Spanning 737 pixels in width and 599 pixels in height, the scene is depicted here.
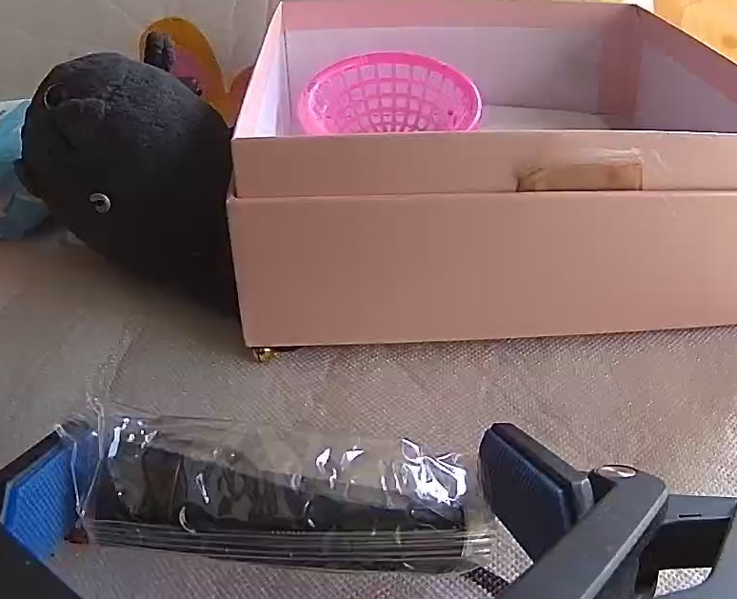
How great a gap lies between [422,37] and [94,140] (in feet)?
0.648

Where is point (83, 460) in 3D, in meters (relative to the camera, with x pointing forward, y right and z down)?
(0.115, -0.049, 0.029)

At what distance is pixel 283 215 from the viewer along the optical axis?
0.634 ft

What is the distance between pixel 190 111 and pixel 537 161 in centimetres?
12.2

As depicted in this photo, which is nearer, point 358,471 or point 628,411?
point 358,471

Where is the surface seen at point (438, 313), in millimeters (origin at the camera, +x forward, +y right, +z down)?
(214, 21, 4)

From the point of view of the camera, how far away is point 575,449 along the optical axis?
0.189m

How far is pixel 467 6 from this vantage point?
1.135 ft

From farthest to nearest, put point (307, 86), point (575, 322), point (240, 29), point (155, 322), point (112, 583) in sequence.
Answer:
point (240, 29) → point (307, 86) → point (155, 322) → point (575, 322) → point (112, 583)

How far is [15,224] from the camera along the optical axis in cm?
28.2

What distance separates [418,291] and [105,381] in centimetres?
10.4

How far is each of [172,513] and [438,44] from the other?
0.984ft

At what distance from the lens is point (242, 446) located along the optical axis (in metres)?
0.127

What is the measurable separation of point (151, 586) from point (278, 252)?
9.7 centimetres

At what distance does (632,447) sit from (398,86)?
8.23 inches

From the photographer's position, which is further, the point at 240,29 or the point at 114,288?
the point at 240,29

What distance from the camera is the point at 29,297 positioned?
25.9 centimetres

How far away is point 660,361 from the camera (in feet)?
0.704

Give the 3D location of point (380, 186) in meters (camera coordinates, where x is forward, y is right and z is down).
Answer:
(0.191, 0.003, -0.031)

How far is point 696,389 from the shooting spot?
203 mm

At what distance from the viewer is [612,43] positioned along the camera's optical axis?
355mm

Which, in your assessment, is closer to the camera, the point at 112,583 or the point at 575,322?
the point at 112,583

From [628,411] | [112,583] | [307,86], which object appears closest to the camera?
[112,583]
